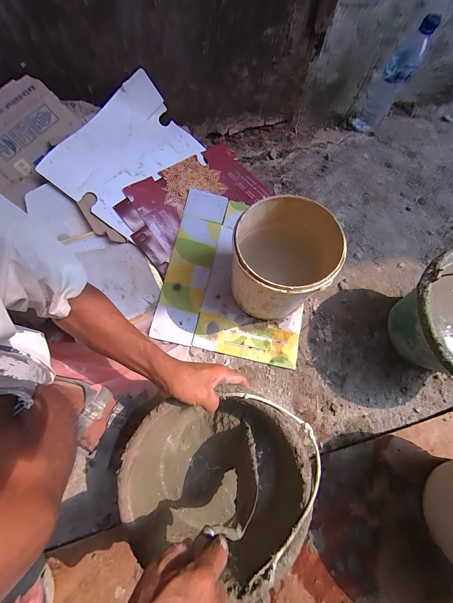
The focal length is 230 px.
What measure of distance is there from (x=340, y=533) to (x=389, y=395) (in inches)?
10.34

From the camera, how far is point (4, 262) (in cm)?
23.5

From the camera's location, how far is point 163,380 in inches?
12.48

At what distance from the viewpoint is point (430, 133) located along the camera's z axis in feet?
2.22

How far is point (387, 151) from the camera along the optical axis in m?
0.67

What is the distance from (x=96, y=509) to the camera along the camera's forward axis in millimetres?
423

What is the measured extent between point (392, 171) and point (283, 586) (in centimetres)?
92.1

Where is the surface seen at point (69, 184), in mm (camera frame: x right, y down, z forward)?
(-318, -236, 464)

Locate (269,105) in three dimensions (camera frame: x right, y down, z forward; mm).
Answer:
(114, -529, 642)

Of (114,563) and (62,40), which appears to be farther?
(62,40)

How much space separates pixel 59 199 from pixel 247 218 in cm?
39.1

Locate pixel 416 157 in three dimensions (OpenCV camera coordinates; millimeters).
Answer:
(518, -394, 663)

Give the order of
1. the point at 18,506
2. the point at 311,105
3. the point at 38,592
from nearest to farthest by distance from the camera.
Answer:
the point at 18,506 → the point at 38,592 → the point at 311,105

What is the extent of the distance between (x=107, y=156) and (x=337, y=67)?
0.60m

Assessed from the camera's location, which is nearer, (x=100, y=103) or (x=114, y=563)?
(x=114, y=563)

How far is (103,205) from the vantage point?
49.7 cm

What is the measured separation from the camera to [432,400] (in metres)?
0.48

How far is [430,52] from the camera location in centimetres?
63.9

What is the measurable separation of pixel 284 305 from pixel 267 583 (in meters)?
0.37

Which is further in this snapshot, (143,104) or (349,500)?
(143,104)

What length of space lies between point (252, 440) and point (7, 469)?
0.28 m

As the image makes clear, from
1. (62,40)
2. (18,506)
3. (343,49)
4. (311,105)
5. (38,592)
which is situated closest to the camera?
(18,506)

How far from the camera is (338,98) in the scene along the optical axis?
0.64 meters
